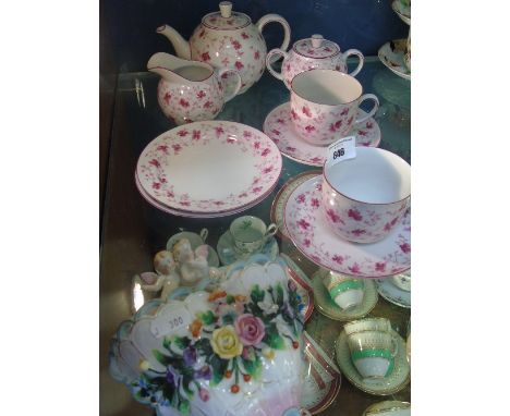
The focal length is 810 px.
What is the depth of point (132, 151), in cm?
103.8
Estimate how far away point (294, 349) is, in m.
0.82
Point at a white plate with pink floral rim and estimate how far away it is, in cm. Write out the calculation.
Location: (209, 167)
Opposite edges: (136, 172), (281, 161)
Size in pixels = √((281 - 136)² + (172 - 161)²) = 145 px
True size ≈ 18.7 cm
Depth = focal length × true size / size in pixels = 810 × 18.7 / 145 = 104.5 cm
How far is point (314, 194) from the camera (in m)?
1.01
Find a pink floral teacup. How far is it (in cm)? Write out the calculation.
Location: (366, 194)
Opposite edges: (338, 234), (393, 154)
Size in pixels = √((393 - 338)² + (234 - 154)²) = 97 px
True size ≈ 11.7 cm
Depth = focal length × true size / size in pixels = 810 × 11.7 / 97 = 97.7 cm
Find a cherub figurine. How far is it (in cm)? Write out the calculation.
Location: (178, 269)
Opposite edges: (141, 283), (207, 255)
Size in pixels = √((207 - 141)² + (283 - 255)²) = 72 px
True size ≈ 8.1 cm
Depth = focal length × true size / size in pixels = 810 × 8.1 / 72 = 91.1 cm
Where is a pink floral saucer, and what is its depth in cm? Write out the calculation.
Location: (339, 248)
Opposite edges: (284, 211), (408, 268)
Size in pixels = √((408 - 284)² + (268 - 211)²) = 136 px
True size ≈ 16.0 cm
Depth = focal length × true size / size in pixels = 810 × 16.0 / 136 = 95.3 cm
